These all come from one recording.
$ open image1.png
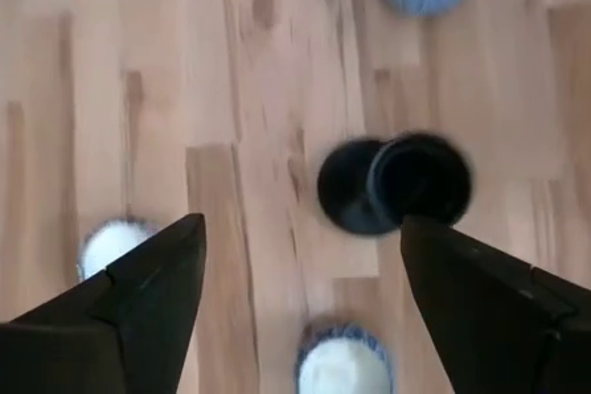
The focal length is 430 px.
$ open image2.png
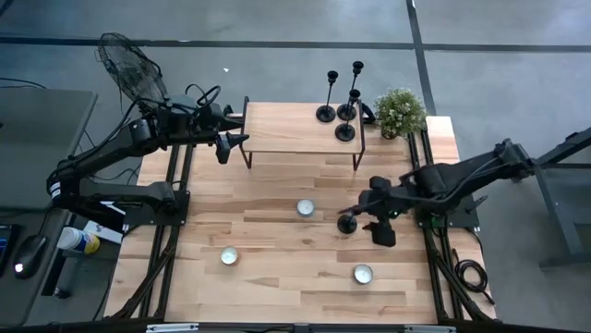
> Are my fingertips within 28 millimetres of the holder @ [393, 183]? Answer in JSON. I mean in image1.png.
{"result": false}
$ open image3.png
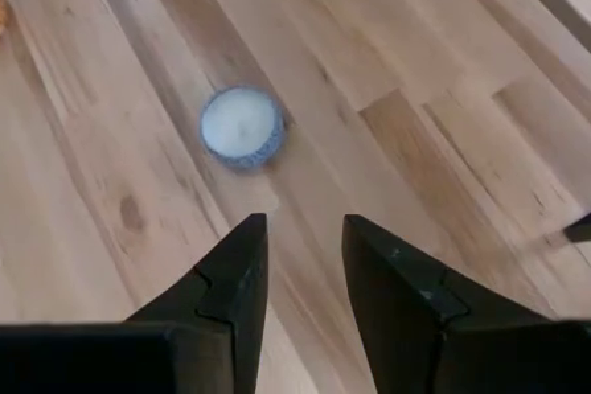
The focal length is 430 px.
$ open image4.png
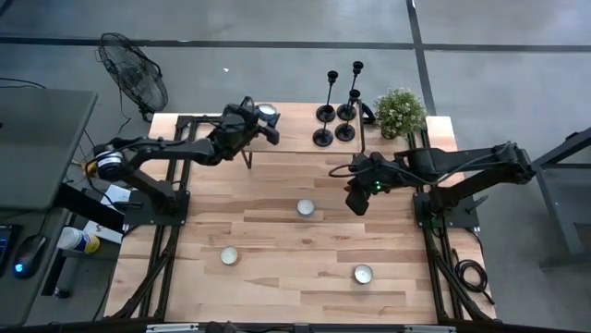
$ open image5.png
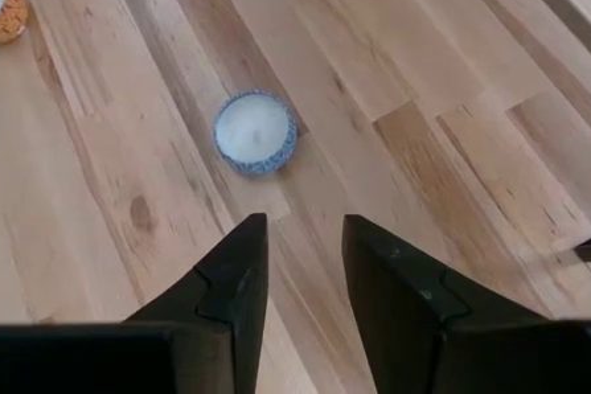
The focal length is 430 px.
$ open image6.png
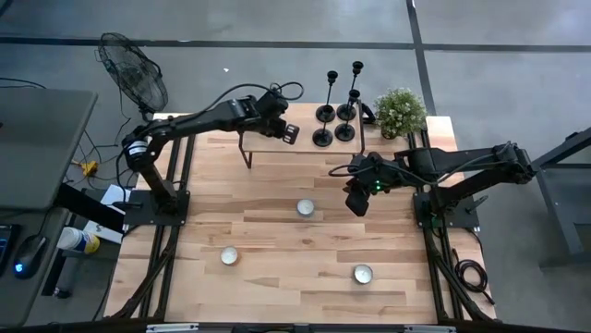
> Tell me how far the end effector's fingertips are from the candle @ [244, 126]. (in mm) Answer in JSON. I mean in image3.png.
{"result_mm": 219}
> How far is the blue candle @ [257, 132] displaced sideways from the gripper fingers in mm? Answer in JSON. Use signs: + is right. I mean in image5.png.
{"right_mm": -22}
